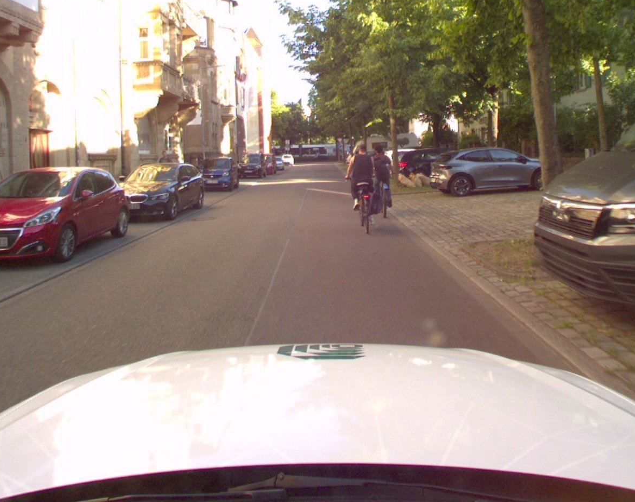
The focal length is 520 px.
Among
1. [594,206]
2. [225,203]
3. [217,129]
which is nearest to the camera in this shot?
[594,206]

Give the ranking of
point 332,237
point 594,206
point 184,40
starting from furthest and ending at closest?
point 184,40, point 332,237, point 594,206

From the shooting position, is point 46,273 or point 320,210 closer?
point 46,273

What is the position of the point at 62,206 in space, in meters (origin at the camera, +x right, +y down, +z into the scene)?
(-4.05, -0.72, 8.30)

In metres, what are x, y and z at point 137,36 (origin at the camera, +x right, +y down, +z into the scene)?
(-7.28, -8.44, 19.79)

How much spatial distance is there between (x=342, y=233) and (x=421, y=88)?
7.48 meters

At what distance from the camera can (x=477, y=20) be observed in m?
8.94

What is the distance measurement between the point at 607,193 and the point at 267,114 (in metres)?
72.8

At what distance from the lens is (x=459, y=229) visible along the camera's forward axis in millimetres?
9977

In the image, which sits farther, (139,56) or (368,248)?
(139,56)

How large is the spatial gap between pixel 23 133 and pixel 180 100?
10989 mm

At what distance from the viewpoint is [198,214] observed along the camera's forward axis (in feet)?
51.2

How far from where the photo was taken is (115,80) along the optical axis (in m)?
19.0

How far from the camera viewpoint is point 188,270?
293 inches

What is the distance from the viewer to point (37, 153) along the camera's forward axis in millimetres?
14889

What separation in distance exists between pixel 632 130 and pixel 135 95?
61.7 feet

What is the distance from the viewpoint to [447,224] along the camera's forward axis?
35.5ft

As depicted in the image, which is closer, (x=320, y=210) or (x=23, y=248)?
(x=23, y=248)

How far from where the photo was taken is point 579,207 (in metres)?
4.41

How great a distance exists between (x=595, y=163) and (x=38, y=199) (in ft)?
26.2

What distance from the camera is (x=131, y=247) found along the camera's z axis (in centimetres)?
1001

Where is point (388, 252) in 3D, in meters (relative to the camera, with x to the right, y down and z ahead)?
(1.11, -0.01, 8.34)

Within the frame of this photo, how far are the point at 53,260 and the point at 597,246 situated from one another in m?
7.49
